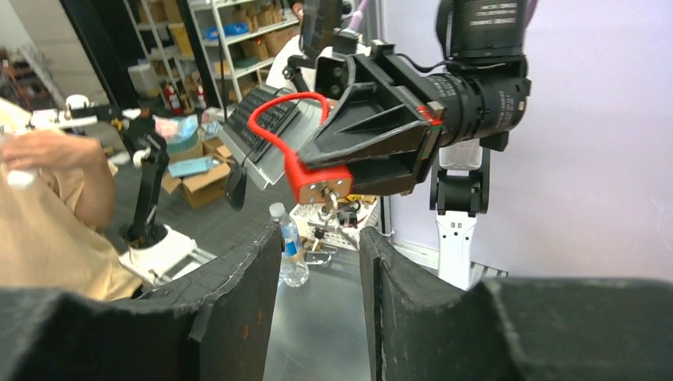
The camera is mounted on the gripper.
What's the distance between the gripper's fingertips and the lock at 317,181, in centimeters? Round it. 4 cm.
